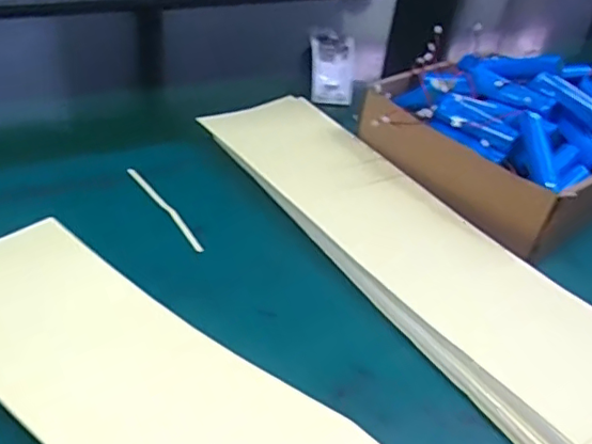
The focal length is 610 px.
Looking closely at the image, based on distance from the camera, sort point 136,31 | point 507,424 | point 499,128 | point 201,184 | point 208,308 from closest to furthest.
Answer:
point 507,424 < point 208,308 < point 499,128 < point 201,184 < point 136,31

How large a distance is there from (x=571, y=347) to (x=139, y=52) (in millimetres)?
1226

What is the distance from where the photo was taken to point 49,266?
16.39 inches

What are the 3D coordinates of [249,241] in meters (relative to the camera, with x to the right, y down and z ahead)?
(-0.035, 0.015, 0.461)

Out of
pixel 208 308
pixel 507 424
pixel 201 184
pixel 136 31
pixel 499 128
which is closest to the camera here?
pixel 507 424

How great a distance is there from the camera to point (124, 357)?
0.354 meters

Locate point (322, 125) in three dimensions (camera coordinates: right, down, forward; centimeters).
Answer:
(2.5, -9.2, 57.6)

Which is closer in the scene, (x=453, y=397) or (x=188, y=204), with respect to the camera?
(x=453, y=397)

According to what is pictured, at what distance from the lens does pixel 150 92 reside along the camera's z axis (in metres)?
1.456

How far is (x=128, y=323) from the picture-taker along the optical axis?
37.8cm

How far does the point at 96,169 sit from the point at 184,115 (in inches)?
37.85

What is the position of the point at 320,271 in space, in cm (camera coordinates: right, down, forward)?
(1.7, 3.6, 44.2)

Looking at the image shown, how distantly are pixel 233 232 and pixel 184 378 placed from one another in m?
0.150

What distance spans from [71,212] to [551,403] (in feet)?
1.253

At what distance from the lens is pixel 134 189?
0.496 m

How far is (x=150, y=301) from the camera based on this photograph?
39.5 centimetres

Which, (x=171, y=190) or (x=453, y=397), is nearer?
(x=453, y=397)

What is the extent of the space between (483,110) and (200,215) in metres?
0.240

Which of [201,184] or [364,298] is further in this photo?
[201,184]

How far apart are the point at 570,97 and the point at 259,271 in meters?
0.291

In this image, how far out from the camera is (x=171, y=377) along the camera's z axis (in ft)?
1.125

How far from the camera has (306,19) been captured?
1156mm

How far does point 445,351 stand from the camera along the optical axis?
14.93 inches
